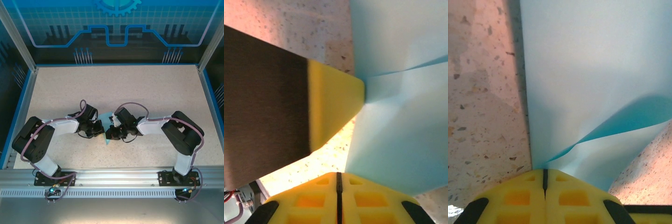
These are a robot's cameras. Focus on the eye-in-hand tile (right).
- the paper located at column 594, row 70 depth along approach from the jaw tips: 0.019 m.
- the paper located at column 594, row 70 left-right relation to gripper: Right.
